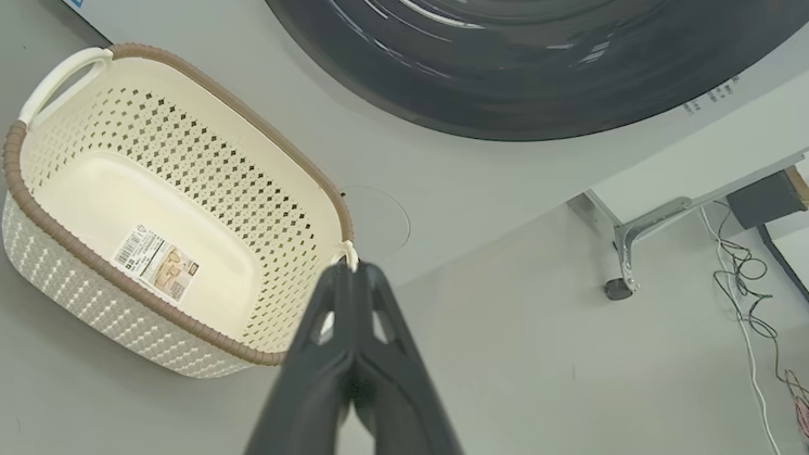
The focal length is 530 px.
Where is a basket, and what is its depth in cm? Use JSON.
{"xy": [179, 220], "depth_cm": 58.6}
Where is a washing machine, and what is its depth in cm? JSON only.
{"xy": [492, 0], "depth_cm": 47.5}
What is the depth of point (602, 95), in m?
0.435
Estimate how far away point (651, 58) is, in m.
0.411
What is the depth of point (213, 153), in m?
0.564
